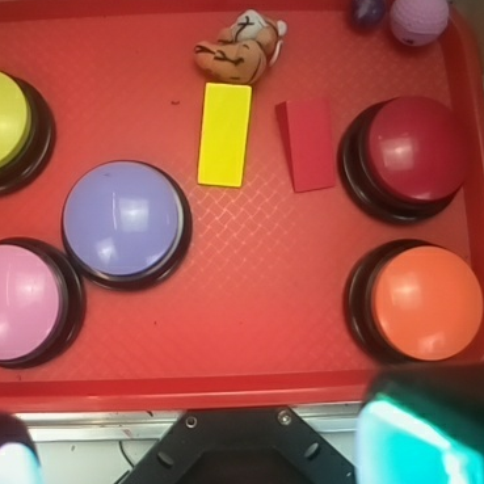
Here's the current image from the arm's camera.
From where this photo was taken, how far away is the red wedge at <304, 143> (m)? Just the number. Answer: 0.291
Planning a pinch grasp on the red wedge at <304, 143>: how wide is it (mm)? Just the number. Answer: 32
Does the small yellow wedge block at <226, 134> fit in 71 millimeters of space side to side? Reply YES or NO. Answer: YES.
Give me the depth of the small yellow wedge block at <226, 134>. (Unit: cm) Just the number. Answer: 28.8
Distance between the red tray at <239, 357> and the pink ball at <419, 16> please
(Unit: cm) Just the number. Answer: 26.3
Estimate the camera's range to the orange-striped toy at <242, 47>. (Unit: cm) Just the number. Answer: 28.0
